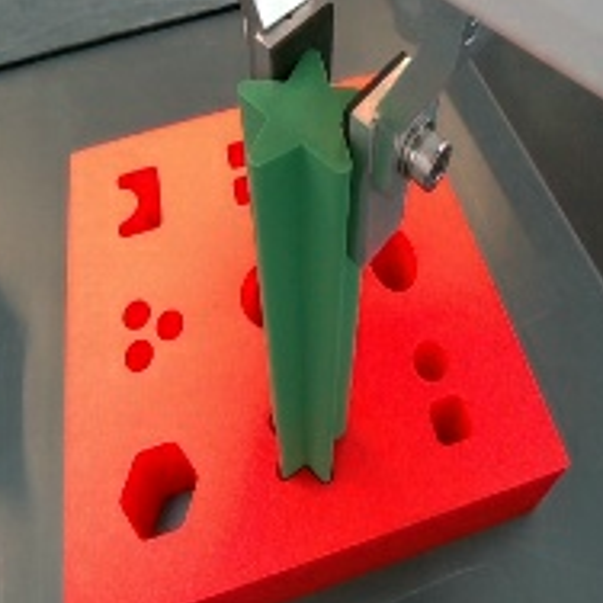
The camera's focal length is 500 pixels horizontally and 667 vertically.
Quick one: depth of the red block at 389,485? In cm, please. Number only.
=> 22.8
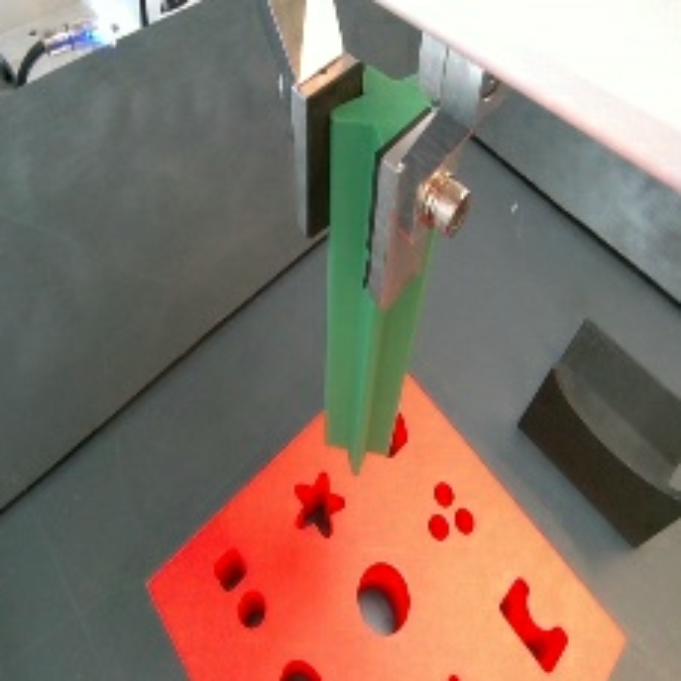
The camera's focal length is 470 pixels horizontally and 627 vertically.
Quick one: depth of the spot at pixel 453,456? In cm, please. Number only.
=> 36.6
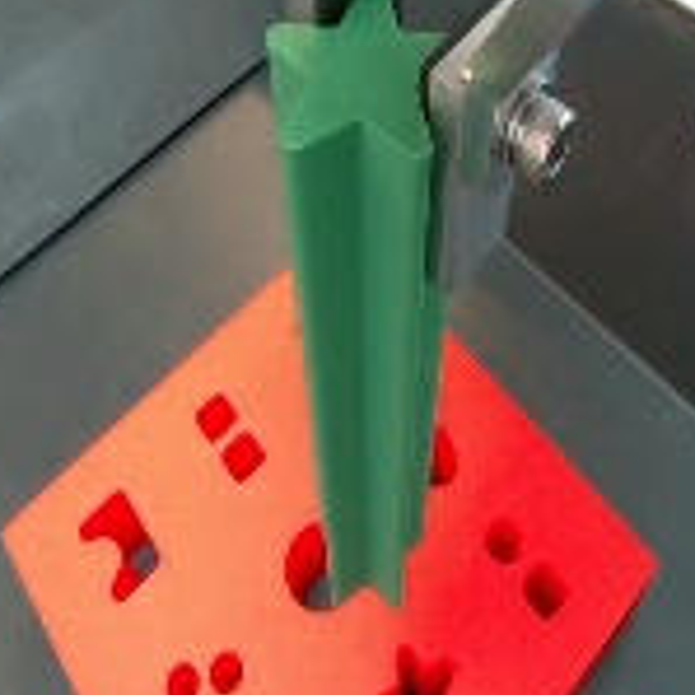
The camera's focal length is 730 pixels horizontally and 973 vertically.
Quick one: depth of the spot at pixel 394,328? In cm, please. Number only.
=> 14.4
